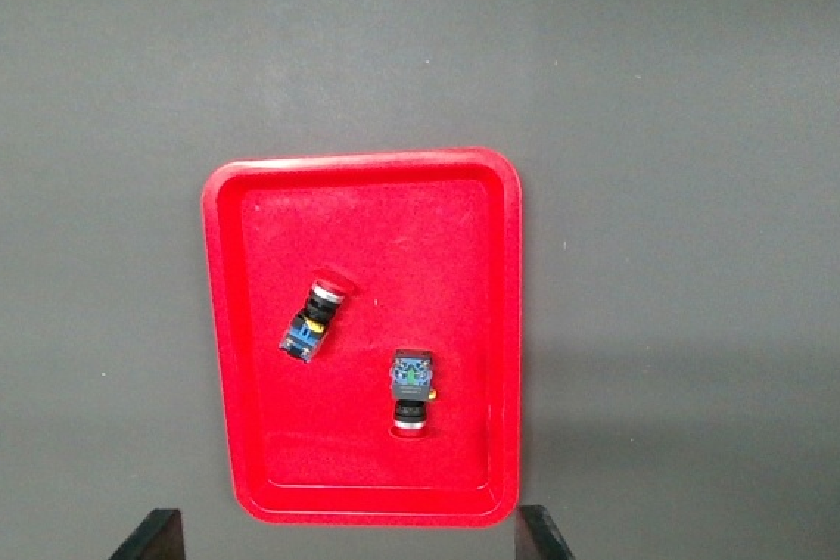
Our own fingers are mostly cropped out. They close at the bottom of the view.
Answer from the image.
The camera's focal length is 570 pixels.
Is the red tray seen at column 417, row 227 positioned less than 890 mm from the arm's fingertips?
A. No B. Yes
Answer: B
